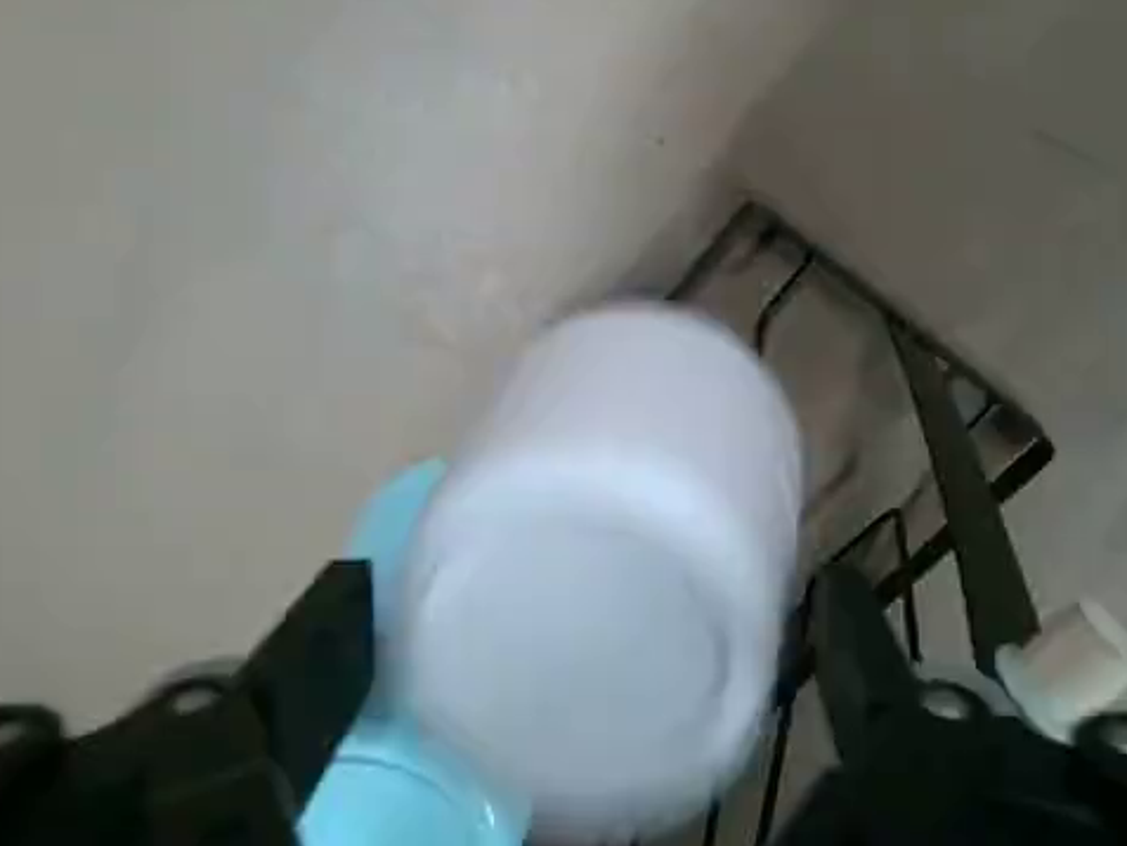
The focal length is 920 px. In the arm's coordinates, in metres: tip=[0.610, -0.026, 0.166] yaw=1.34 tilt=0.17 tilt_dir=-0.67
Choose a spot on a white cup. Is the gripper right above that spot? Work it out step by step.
White cup: at (606, 551)
Where the gripper would land: (600, 591)
Offset right in the picture ≈ 0.002 m
Offset up in the picture ≈ 0.011 m
Picture right, in the arm's axes = (cos(yaw), sin(yaw)) = (cos(1.34), sin(1.34)) = (0.229, 0.973)
Picture up, in the arm's axes = (-sin(yaw), cos(yaw)) = (-0.973, 0.229)
Move = offset right · picture right + offset up · picture up = 0.002 · (0.229, 0.973) + 0.011 · (-0.973, 0.229) = (-0.010, 0.004) m
New position = tip + move = (0.610, -0.026) + (-0.010, 0.004) = (0.600, -0.022) m
Length of the move = √((-0.010)² + 0.004²) = 0.011 m
Lined up (within 0.02 m)? 0.011 < 0.02, so yes
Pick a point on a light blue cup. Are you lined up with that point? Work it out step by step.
Light blue cup: at (395, 790)
Where the gripper would land: (600, 591)
Offset right in the picture ≈ -0.036 m
Offset up in the picture ≈ -0.037 m
Picture right, in the arm's axes = (cos(yaw), sin(yaw)) = (cos(1.34), sin(1.34)) = (0.229, 0.973)
Picture up, in the arm's axes = (-sin(yaw), cos(yaw)) = (-0.973, 0.229)
Move = offset right · picture right + offset up · picture up = -0.036 · (0.229, 0.973) + (-0.037) · (-0.973, 0.229) = (0.028, -0.044) m
New position = tip + move = (0.610, -0.026) + (0.028, -0.044) = (0.638, -0.070) m
Length of the move = √(0.028² + (-0.044)²) = 0.052 m
Lined up (within 0.02 m)? 0.052 ≥ 0.02, so no
